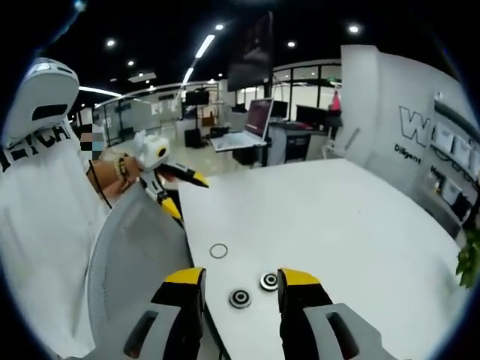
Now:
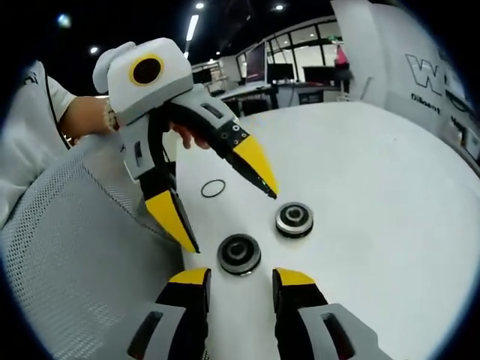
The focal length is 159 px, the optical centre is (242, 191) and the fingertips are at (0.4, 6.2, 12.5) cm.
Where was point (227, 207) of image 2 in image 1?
[231, 267]
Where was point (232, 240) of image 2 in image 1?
[238, 291]
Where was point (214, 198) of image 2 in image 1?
[220, 259]
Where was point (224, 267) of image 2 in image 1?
[233, 304]
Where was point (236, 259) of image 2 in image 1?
[240, 300]
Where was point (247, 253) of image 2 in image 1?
[246, 298]
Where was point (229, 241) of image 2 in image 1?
[236, 292]
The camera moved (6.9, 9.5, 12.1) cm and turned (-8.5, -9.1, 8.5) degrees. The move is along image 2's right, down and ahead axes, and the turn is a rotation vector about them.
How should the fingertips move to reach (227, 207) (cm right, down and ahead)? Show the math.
In image 1: (231, 267)
Lens distortion: small
Without the rotation = (231, 267) rotated by (8.5, 9.1, -8.5) degrees = (265, 239)
Shift in x = 265 - 227 = 38 px
Pixels from centre = 265 - 242 = 23 px
Depth = (focal length × move right - pixels from centre × move ahead) / shift = (159 × 6.9 - 23 × 12.1) / 38 = (1097.1 - 278.3) / 38 = 818.8 / 38 = 21.5 cm
Right of the camera = (x - centre x) × depth / focal length = (227 - 242) × 21.5 / 159 = -2.0 cm
Down from the camera = (y - centre y) × depth / focal length = (207 - 191) × 21.5 / 159 = 2.2 cm
From the fingertips = (right, down, depth) - fingertips = (-2.0, 2.2, 21.5) - (0.4, 6.2, 12.5) = (-2.4, -4.0, 9.0) cm
Would closing now pinch that exact spot? no
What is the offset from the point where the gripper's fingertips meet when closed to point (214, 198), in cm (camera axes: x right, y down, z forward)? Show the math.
In image 1: (220, 259)
Lens distortion: small
Without the rotation = (220, 259) rotated by (8.5, 9.1, -8.5) degrees = (254, 233)
Shift in x = 254 - 214 = 40 px
Pixels from centre = 254 - 242 = 12 px
Depth = (focal length × move right - pixels from centre × move ahead) / shift = (159 × 6.9 - 12 × 12.1) / 40 = (1097.1 - 145.2) / 40 = 951.9 / 40 = 23.8 cm
Right of the camera = (x - centre x) × depth / focal length = (214 - 242) × 23.8 / 159 = -4.2 cm
Down from the camera = (y - centre y) × depth / focal length = (198 - 191) × 23.8 / 159 = 1.0 cm
From the fingertips = (right, down, depth) - fingertips = (-4.2, 1.0, 23.8) - (0.4, 6.2, 12.5) = (-4.6, -5.2, 11.3) cm
Would closing now pinch that exact spot? no
